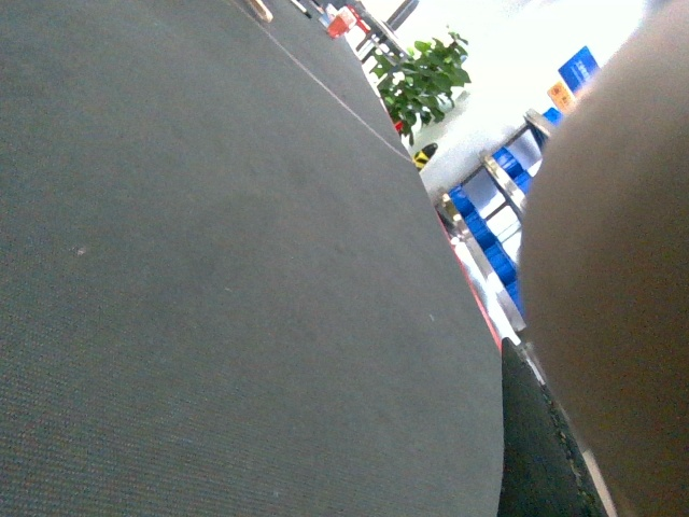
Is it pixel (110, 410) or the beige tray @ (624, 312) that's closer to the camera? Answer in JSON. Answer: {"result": "beige tray @ (624, 312)"}
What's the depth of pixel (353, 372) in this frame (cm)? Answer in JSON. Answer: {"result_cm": 40.2}
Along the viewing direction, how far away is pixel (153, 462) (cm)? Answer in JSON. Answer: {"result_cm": 22.8}
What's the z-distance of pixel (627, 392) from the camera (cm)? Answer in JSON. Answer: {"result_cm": 6.3}
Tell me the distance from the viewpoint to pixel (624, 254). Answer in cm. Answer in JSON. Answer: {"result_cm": 6.1}
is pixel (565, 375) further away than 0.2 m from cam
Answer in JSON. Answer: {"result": false}
